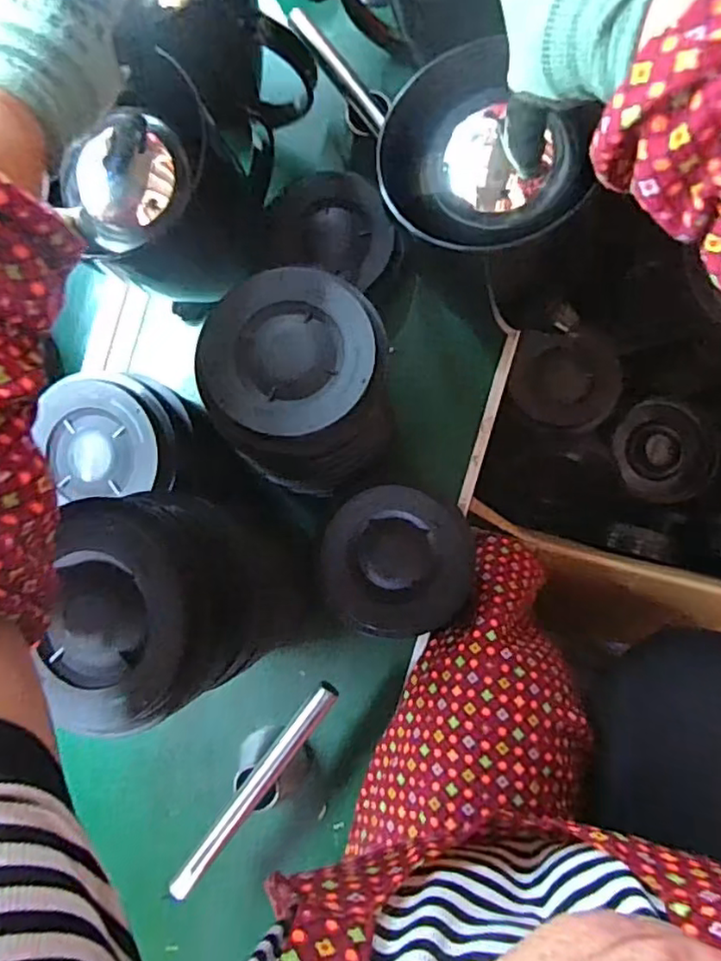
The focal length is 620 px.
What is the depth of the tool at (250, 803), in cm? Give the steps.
Opposite edges: (333, 686), (172, 897)
Actual span across the view ~ 20.4 cm
Span in pixels = sqrt((333 - 172)**2 + (897 - 686)**2) = 265 px
Depth = focal length * actual span / span in pixels = 620 * 20.4 / 265 = 47.7 cm
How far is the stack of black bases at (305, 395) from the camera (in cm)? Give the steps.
Opposite edges: (292, 266), (292, 492)
Actual span across the view ~ 16.7 cm
Span in pixels = 492 - 266 = 226 px
Depth = focal length * actual span / span in pixels = 620 * 16.7 / 226 = 45.8 cm
